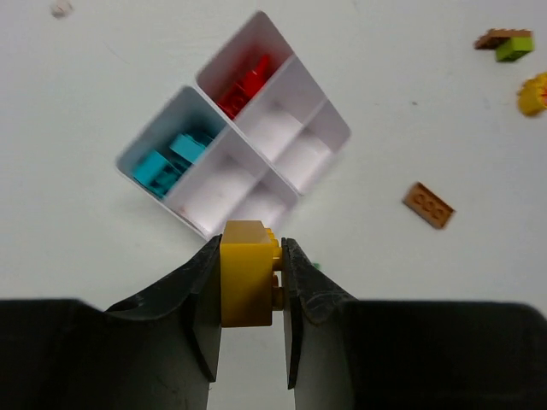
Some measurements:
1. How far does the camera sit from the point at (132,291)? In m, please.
0.390 meters.
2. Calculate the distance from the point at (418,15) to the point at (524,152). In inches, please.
9.8 inches.
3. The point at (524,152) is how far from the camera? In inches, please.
18.7 inches.
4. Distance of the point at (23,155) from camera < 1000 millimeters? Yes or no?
Yes.
